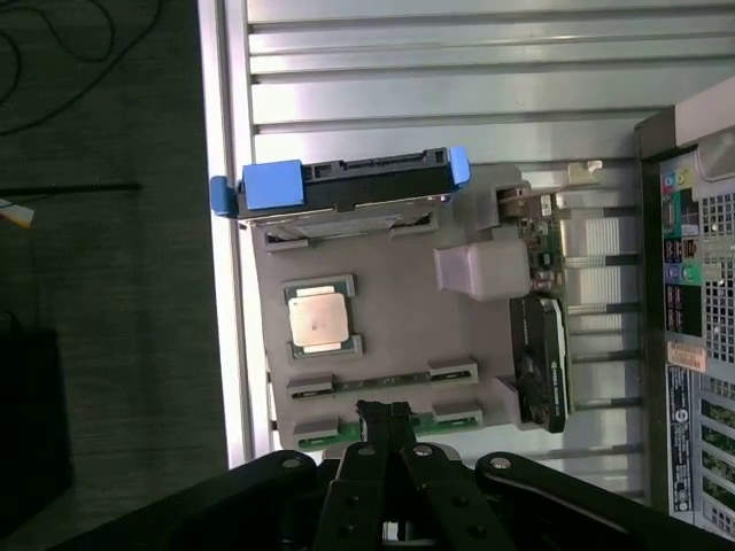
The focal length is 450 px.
Point (315, 474) or the holder @ (389, 309): which one is farther away from the camera?

holder @ (389, 309)

Which sits in front relative to the camera, point (356, 501) or point (295, 379)?

point (356, 501)

How far back from the lens is the case @ (689, 344) in inches?

13.0

How far from the case @ (689, 344) is point (559, 249) in inches?

5.6

distance from camera to point (261, 52) in inches?

14.2

The holder @ (389, 309) to point (295, 379), how far in inches?

3.7

